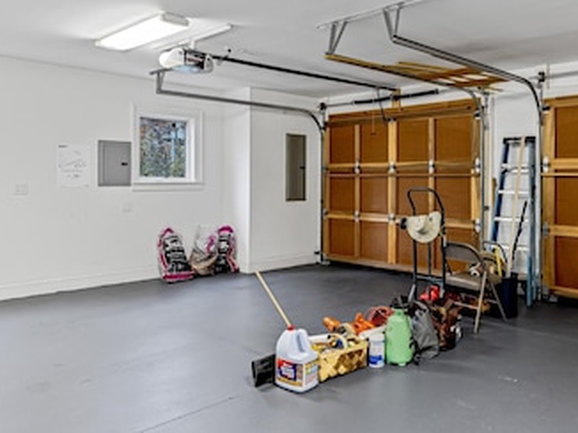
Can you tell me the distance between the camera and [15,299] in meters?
6.43

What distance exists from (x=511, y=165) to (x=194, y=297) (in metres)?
3.95

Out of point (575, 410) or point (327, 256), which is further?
point (327, 256)

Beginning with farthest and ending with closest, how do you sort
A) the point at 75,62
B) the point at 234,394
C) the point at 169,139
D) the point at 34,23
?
1. the point at 169,139
2. the point at 75,62
3. the point at 34,23
4. the point at 234,394

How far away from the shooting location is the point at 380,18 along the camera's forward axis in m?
4.03

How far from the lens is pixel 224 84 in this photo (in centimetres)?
746

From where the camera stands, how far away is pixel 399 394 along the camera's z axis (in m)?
3.22

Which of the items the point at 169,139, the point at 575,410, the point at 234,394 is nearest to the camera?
the point at 575,410

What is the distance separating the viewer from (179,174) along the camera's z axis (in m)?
7.80

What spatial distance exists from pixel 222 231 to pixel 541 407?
5.50 metres

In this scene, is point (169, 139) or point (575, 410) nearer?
point (575, 410)

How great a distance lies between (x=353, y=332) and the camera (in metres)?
3.87

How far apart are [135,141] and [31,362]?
3533 millimetres

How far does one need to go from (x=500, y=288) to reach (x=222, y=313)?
275cm

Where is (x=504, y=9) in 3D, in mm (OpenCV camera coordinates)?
(1628, -1573, 3574)

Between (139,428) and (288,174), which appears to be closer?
(139,428)

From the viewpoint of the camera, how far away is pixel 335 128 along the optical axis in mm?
8169

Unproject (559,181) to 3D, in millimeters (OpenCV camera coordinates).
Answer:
(2993, -375, 5226)

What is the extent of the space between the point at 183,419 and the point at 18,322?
294 centimetres

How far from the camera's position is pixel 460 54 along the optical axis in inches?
199

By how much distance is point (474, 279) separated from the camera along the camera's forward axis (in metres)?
4.66

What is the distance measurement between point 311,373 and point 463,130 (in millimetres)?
4127

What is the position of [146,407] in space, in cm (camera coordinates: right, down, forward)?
(-78, 110, 336)
